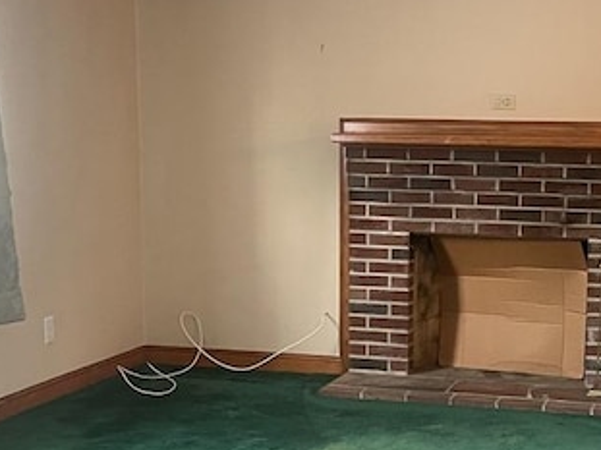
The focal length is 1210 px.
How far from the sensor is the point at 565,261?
5.57 m

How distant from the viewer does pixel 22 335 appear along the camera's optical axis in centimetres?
526

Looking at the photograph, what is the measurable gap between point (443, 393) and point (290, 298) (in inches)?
40.2

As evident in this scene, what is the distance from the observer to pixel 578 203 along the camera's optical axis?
5.34 meters

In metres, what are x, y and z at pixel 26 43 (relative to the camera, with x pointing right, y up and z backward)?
(-1.15, 0.76, -5.26)

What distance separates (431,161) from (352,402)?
1165 millimetres

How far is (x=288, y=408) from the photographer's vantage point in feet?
17.2

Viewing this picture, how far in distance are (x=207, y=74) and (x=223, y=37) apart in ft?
0.64

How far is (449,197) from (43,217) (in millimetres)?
1805

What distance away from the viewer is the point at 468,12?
18.2 ft

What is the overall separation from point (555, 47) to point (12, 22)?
2.34 metres

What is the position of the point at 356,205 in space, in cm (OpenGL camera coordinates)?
(27, 9, -571)

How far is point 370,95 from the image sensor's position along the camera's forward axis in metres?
5.73

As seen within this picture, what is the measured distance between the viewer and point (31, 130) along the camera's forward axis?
17.5 feet

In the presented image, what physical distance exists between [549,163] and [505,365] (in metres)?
1.02

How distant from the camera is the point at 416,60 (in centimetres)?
564

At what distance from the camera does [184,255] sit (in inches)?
242

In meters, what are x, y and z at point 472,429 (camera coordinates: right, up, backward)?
(0.70, -0.83, -4.84)
